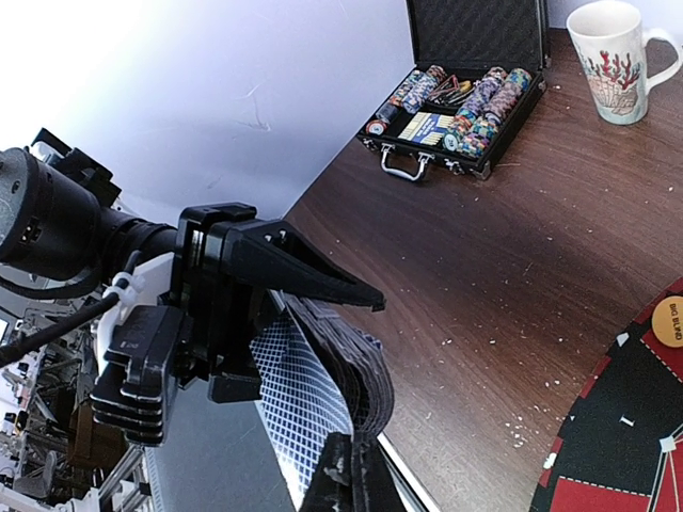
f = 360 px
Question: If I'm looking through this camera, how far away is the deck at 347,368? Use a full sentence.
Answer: Looking through the camera, the deck at 347,368 is about 12.6 centimeters away.

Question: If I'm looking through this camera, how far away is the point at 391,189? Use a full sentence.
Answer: Looking through the camera, the point at 391,189 is about 57.3 centimeters away.

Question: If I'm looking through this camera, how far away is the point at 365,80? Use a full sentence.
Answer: Looking through the camera, the point at 365,80 is about 75.5 centimeters away.

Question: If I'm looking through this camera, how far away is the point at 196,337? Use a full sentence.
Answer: Looking through the camera, the point at 196,337 is about 16.9 centimeters away.

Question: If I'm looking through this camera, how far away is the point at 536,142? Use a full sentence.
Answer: Looking through the camera, the point at 536,142 is about 43.3 centimeters away.

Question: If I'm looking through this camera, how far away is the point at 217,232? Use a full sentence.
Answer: Looking through the camera, the point at 217,232 is about 15.6 centimeters away.

